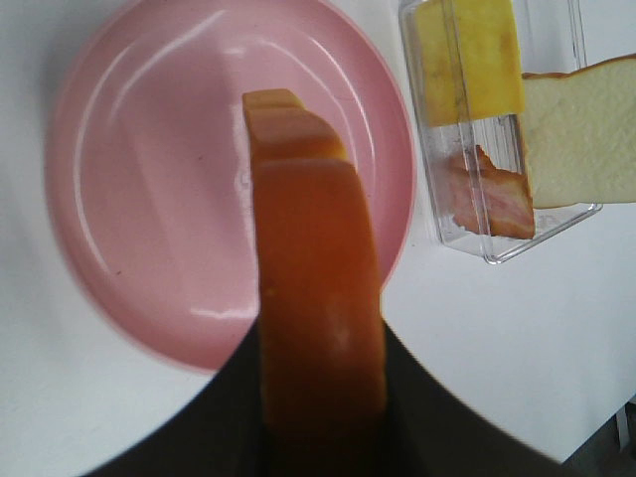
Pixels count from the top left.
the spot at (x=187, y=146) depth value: 27 centimetres
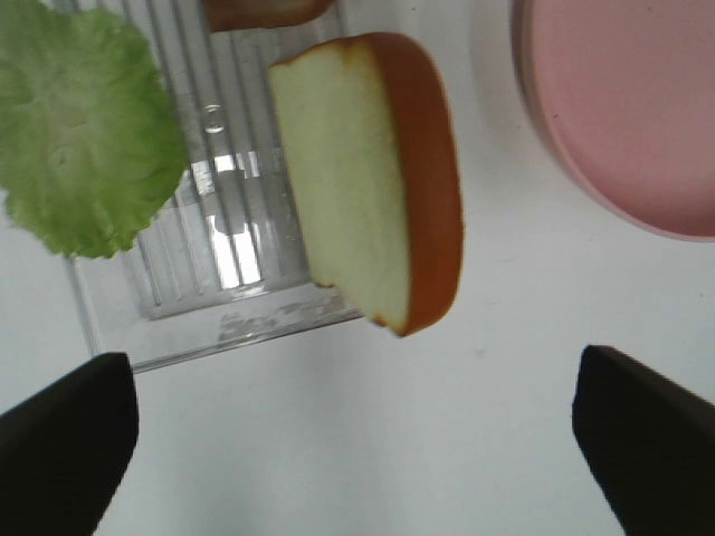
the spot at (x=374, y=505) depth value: 32 centimetres
